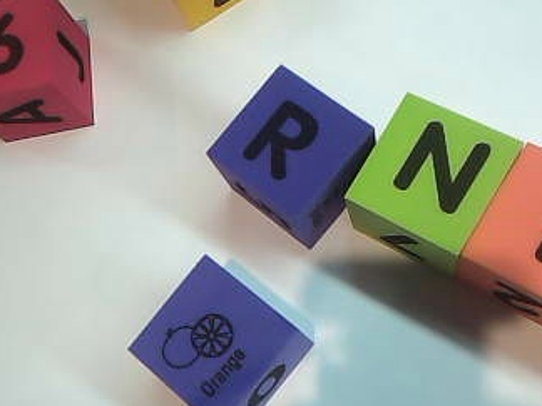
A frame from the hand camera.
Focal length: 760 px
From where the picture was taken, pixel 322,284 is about 0.361 m away.
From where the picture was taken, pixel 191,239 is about 0.379 m away.
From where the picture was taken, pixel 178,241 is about 0.380 m away.
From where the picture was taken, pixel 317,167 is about 0.321 m away.
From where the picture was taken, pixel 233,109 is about 0.394 m away.
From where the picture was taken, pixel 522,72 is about 0.373 m away.
